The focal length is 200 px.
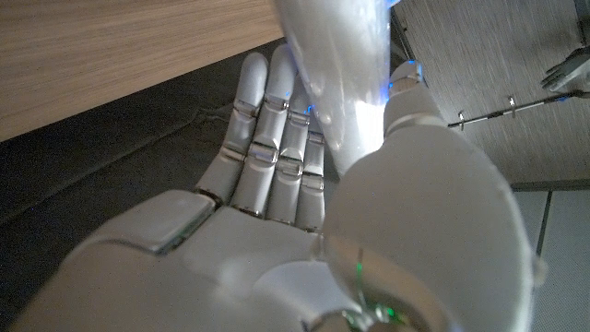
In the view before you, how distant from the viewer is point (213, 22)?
12.88 inches

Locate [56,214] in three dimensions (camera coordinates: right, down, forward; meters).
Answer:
(-0.374, 0.059, 0.316)

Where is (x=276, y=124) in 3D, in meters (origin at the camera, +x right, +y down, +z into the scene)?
(-0.012, -0.025, 0.113)

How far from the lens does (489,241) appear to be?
4.4 cm

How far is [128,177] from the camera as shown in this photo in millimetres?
365

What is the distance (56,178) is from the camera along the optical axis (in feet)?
1.05

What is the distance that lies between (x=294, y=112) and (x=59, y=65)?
0.31 metres

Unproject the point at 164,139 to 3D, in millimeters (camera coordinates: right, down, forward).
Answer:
(-263, -61, 402)

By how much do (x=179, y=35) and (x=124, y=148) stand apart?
21.1 cm

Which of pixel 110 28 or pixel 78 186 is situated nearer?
pixel 110 28

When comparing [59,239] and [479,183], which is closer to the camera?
[479,183]

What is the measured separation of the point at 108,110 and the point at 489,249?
0.51 meters

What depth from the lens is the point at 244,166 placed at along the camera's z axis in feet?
0.35

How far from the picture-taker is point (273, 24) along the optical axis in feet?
1.45

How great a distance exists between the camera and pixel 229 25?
0.36 metres

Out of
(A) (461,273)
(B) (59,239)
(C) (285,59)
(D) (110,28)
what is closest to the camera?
(A) (461,273)

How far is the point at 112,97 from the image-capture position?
33.7cm

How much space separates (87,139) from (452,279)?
499 mm

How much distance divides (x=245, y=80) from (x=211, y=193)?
0.06 m

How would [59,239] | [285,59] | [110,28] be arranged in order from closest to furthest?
[285,59] → [110,28] → [59,239]

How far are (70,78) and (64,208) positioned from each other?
7.49 inches

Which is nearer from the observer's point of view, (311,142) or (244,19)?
(311,142)

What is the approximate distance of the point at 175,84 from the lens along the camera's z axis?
16.74 inches
